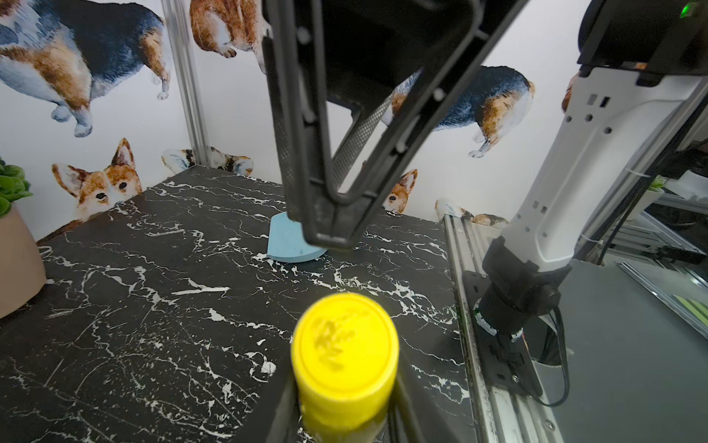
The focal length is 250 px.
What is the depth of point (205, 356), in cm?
30.8
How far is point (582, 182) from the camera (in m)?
0.243
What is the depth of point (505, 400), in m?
0.307
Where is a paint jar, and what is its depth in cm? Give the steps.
Location: (345, 337)
Edge pixels: (293, 368), (397, 368)
Size in pixels = 397 - 293 = 104 px
Real size: about 2.8 cm
Depth = focal length * real size / size in pixels = 250 * 2.8 / 104 = 6.7 cm
